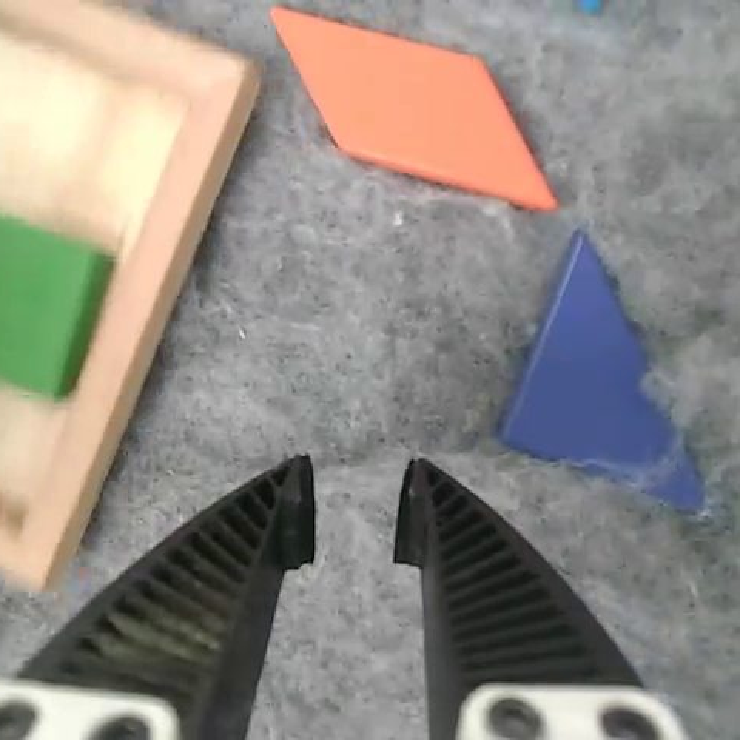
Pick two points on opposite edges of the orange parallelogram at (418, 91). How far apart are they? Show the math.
Real size ≈ 2.6 cm
Opposite edges: (396, 170), (431, 47)
Size in pixels = √((431 − 396)² + (170 − 47)²) = 128 px
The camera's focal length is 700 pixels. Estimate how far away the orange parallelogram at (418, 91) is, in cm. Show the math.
Depth = focal length × real size ÷ size in pixels = 700 × 2.6 ÷ 128 = 14.2 cm
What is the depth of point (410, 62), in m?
0.149
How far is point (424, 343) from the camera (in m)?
0.158
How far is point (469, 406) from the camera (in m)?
0.157
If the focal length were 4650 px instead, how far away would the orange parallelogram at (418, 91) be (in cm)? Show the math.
Depth = focal length × real size ÷ size in pixels = 4650 × 2.6 ÷ 128 = 94.5 cm
